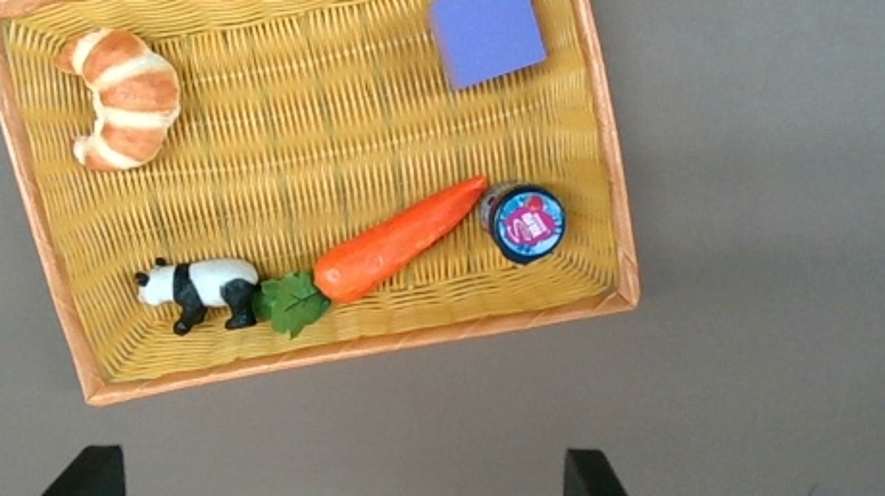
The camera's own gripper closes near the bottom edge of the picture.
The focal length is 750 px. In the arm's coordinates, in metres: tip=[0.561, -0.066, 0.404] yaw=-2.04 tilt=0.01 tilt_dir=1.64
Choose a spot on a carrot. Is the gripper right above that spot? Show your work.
Carrot: pixel (356, 266)
Where the gripper would land: (382, 250)
Gap right in the image ≈ -0.018 m
Gap up in the image ≈ -0.010 m
Image right, in the arm's axes = (cos(yaw), sin(yaw)) = (cos(-2.04), sin(-2.04)) = (-0.452, -0.892)
Image up, in the arm's axes = (-sin(yaw), cos(yaw)) = (0.892, -0.452)
Move = gap right · image right + gap up · image up = -0.018 · (-0.452, -0.892) + (-0.010) · (0.892, -0.452) = (-0.001, 0.021) m
Target = tip + move = (0.561, -0.066) + (-0.001, 0.021) = (0.560, -0.045) m
Length of the move = √((-0.001)² + 0.021²) = 0.021 m
Lined up (within 0.02 m)? 0.021 ≥ 0.02, so no
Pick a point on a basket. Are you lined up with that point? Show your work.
Basket: pixel (322, 122)
Where the gripper would land: (382, 250)
Gap right in the image ≈ -0.043 m
Gap up in the image ≈ 0.093 m
Image right, in the arm's axes = (cos(yaw), sin(yaw)) = (cos(-2.04), sin(-2.04)) = (-0.452, -0.892)
Image up, in the arm's axes = (-sin(yaw), cos(yaw)) = (0.892, -0.452)
Move = gap right · image right + gap up · image up = -0.043 · (-0.452, -0.892) + 0.093 · (0.892, -0.452) = (0.102, -0.004) m
Target = tip + move = (0.561, -0.066) + (0.102, -0.004) = (0.663, -0.070) m
Length of the move = √(0.102² + (-0.004)²) = 0.102 m
Lined up (within 0.02 m)? 0.102 ≥ 0.02, so no
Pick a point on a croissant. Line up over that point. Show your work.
Croissant: pixel (135, 83)
Where the gripper would land: (382, 250)
Gap right in the image ≈ -0.163 m
Gap up in the image ≈ 0.121 m
Image right, in the arm's axes = (cos(yaw), sin(yaw)) = (cos(-2.04), sin(-2.04)) = (-0.452, -0.892)
Image up, in the arm's axes = (-sin(yaw), cos(yaw)) = (0.892, -0.452)
Move = gap right · image right + gap up · image up = -0.163 · (-0.452, -0.892) + 0.121 · (0.892, -0.452) = (0.182, 0.091) m
Target = tip + move = (0.561, -0.066) + (0.182, 0.091) = (0.743, 0.025) m
Length of the move = √(0.182² + 0.091²) = 0.203 m
Already lined up (within 0.02 m)? 0.203 ≥ 0.02, so no
